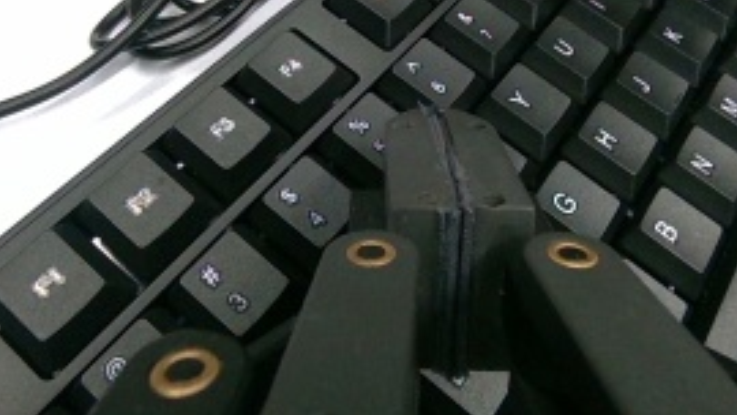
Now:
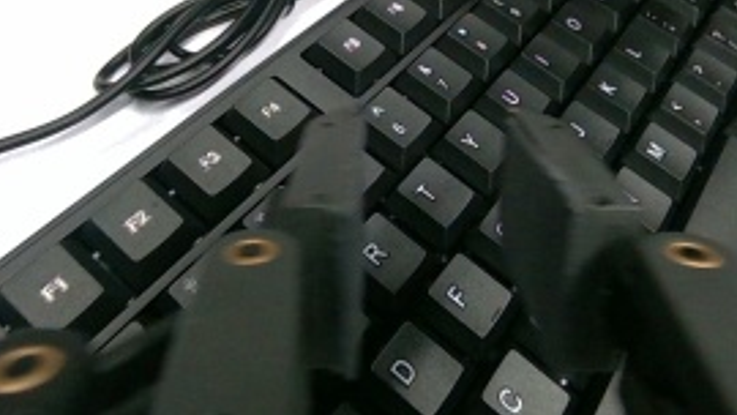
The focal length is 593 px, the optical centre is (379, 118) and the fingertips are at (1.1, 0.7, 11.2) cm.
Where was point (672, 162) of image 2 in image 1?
out of view
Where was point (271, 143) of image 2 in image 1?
[292, 106]
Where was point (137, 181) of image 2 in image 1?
[140, 154]
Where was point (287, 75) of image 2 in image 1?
[308, 27]
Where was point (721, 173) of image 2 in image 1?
out of view
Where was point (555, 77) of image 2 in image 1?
[613, 24]
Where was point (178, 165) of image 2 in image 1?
[187, 134]
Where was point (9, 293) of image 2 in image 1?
out of view
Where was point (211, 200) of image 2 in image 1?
[226, 174]
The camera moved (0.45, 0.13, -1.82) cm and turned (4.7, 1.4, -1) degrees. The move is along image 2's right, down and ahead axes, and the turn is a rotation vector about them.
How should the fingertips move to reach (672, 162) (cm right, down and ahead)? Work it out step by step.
Match in image 1: out of view, so can't triangulate
Depth by eye ≈ 15.0 cm
Right of the camera = (x - centre x) × depth / focal length = (672 - 379) × 15.0 / 593 = 7.4 cm
Down from the camera = (y - centre y) × depth / focal length = (162 - 118) × 15.0 / 593 = 1.1 cm
Offset = (right, down, depth) - fingertips = (7.4, 1.1, 15.0) - (1.1, 0.7, 11.2) = (6.3, 0.4, 3.8) cm
Between the fingers? no
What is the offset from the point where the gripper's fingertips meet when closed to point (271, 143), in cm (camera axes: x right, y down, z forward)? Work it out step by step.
Match in image 1: (292, 106)
Lens distortion: small
Without the rotation = (292, 106) rotated by (-4.7, -1.4, 1) degrees = (277, 153)
Shift in y = 153 - 143 = 10 px
Pixels from centre = 153 - 118 = 35 px
Depth = (focal length × move down - pixels from centre × move ahead) / shift = (593 × 0.13 - 35 × (-1.82)) / 10 = (77.09 - (-63.7)) / 10 = 140.79 / 10 = 14.1 cm
Right of the camera = (x - centre x) × depth / focal length = (271 - 379) × 14.1 / 593 = -2.6 cm
Down from the camera = (y - centre y) × depth / focal length = (143 - 118) × 14.1 / 593 = 0.6 cm
Offset = (right, down, depth) - fingertips = (-2.6, 0.6, 14.1) - (1.1, 0.7, 11.2) = (-3.7, -0.1, 2.9) cm
Between the fingers? no
